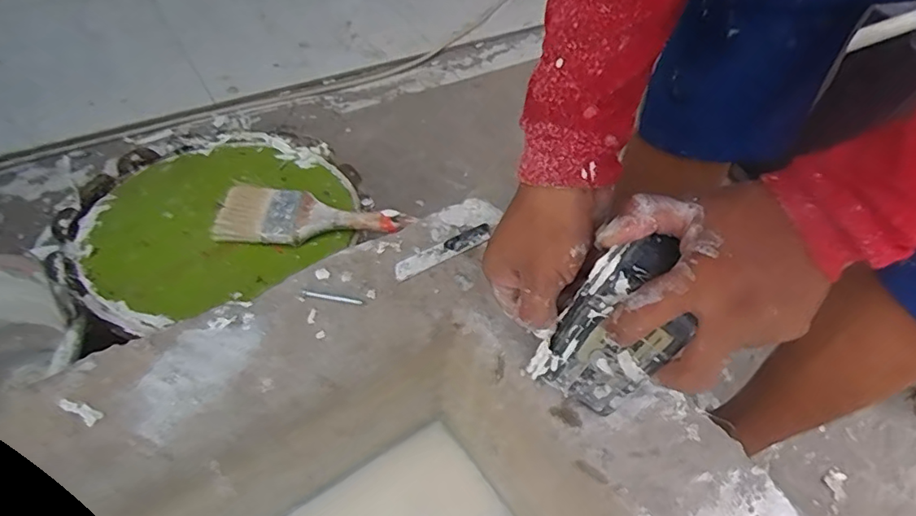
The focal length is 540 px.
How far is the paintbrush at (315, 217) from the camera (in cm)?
57.2
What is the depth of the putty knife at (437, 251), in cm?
46.8
